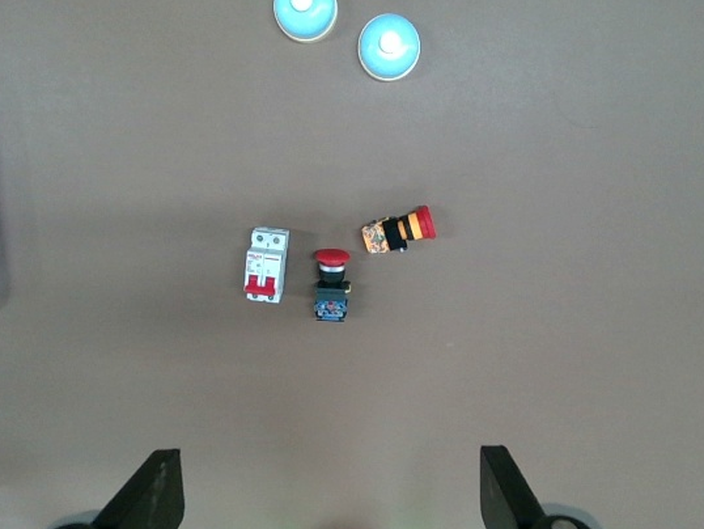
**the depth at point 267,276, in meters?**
0.525m

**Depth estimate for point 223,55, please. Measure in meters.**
0.537m

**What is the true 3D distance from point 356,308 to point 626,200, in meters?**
0.329m

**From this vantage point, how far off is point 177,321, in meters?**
0.612m

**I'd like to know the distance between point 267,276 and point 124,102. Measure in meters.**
0.246m

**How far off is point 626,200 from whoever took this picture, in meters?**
0.559m

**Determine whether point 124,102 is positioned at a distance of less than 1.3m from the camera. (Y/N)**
Y

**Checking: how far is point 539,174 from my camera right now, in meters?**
0.555m

